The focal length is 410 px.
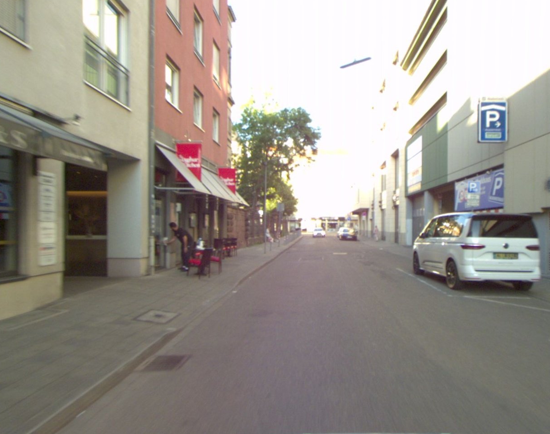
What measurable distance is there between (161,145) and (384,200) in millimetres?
37758

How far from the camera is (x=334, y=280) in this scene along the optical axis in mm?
12061

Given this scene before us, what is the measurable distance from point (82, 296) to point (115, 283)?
1852 mm

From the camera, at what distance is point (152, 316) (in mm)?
7682

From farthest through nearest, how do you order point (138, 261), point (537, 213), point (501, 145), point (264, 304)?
point (501, 145), point (537, 213), point (138, 261), point (264, 304)

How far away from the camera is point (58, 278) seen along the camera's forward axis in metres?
7.49

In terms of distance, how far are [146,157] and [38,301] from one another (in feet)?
16.7

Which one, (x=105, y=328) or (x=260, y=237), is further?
(x=260, y=237)

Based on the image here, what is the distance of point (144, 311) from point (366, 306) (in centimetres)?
435

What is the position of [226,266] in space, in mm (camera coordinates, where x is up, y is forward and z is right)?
(-1848, 15404, -1745)

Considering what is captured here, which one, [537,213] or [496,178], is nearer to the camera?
[537,213]

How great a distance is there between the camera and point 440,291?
10068 mm

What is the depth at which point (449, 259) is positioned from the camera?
9722mm

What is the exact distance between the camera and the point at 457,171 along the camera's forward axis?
67.3 ft

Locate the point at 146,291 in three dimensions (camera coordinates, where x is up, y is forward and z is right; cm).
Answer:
(-172, 964, -290)

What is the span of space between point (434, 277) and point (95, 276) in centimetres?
1004

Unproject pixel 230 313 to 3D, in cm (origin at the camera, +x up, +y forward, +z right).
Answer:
(-191, 813, -85)

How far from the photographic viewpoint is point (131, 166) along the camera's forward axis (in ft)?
35.4

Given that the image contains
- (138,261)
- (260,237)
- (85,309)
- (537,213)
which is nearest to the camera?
(85,309)

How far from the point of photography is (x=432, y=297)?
9155 mm

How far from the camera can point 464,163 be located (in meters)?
19.5

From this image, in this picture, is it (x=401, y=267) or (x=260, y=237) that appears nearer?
(x=401, y=267)

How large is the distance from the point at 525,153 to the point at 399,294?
7.83 m
